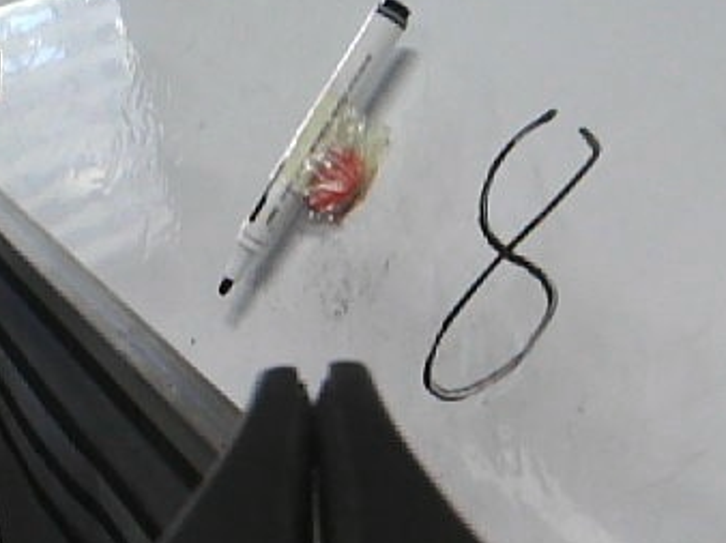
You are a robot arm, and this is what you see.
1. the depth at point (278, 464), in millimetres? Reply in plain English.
The depth of point (278, 464) is 90 millimetres.
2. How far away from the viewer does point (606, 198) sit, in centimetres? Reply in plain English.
In camera coordinates, point (606, 198) has a depth of 34.9 centimetres.
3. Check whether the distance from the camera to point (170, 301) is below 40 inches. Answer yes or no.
yes
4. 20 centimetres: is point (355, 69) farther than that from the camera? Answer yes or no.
yes
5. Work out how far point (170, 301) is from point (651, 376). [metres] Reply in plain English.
The direct distance between point (170, 301) and point (651, 376) works out to 0.238 metres.
